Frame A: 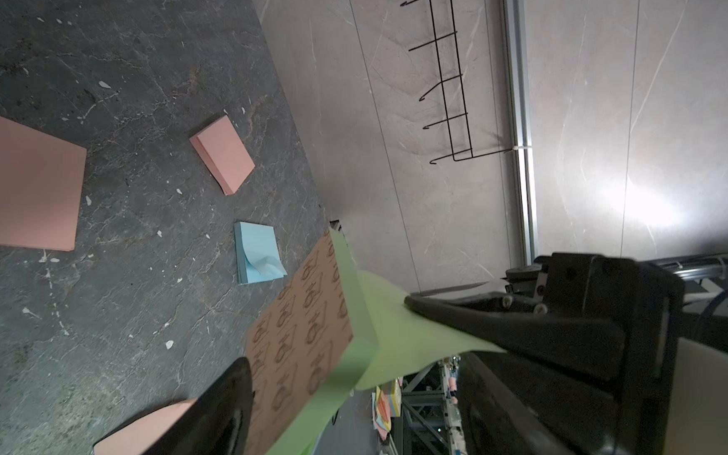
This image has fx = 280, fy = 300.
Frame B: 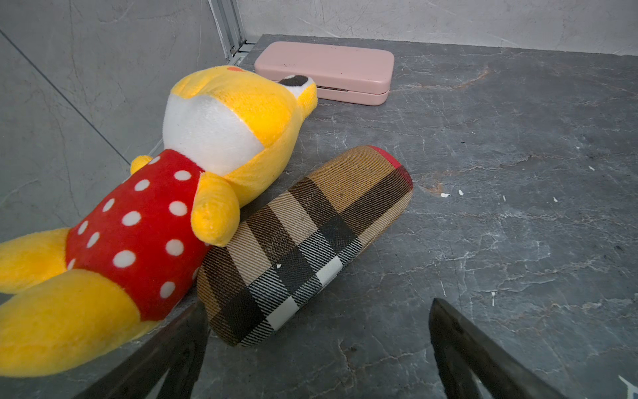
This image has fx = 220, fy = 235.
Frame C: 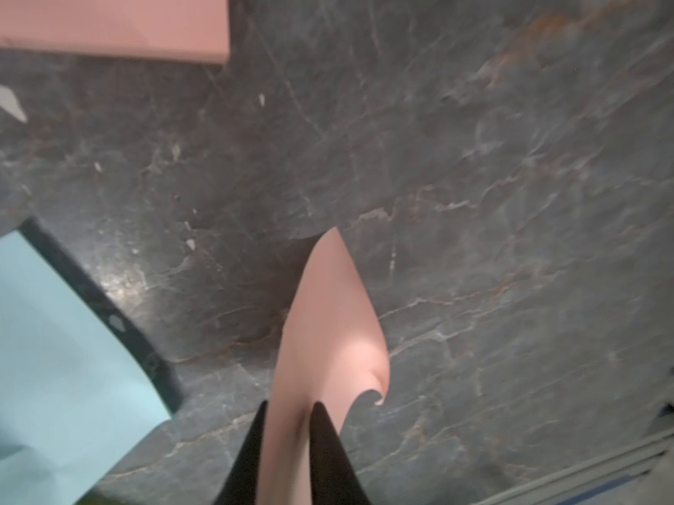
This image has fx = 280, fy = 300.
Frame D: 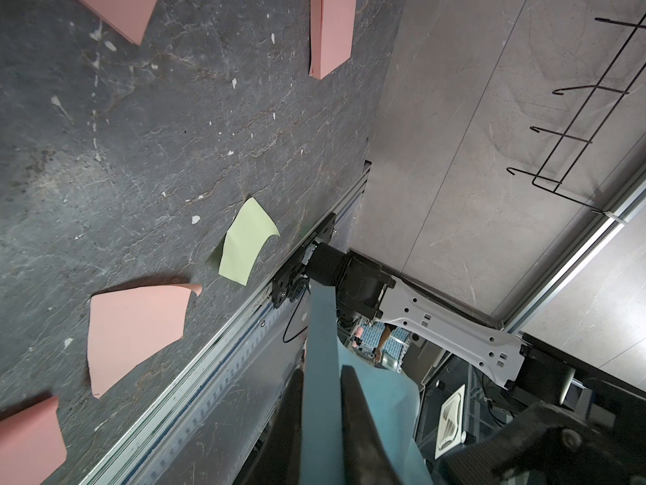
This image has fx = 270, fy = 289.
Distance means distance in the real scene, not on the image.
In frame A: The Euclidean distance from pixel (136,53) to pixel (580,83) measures 73.9cm.
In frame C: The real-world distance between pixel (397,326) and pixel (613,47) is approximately 11.3cm.
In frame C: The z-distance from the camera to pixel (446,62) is 8.6cm.
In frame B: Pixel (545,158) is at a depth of 20.3cm.
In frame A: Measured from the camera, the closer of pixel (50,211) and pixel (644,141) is pixel (50,211).
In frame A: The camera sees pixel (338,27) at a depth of 57.7cm.
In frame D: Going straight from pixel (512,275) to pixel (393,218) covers 30.8cm.
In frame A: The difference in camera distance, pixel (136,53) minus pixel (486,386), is 18.8cm.
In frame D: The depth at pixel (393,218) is 73.2cm.
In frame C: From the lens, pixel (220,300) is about 8.8cm away.
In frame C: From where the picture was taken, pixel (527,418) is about 20.5cm away.
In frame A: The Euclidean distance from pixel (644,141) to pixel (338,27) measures 68.5cm.
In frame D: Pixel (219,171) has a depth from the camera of 20.7cm.
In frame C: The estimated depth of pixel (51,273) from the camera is 6.4cm.
